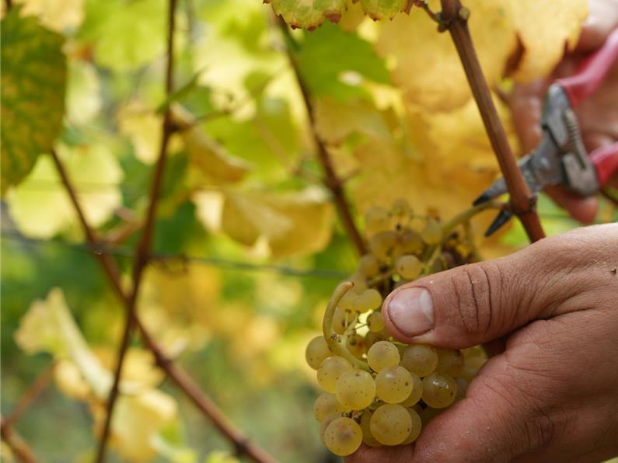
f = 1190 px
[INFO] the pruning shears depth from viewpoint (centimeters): 70
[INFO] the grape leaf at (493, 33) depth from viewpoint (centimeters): 65
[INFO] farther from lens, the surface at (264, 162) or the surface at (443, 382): surface at (264, 162)
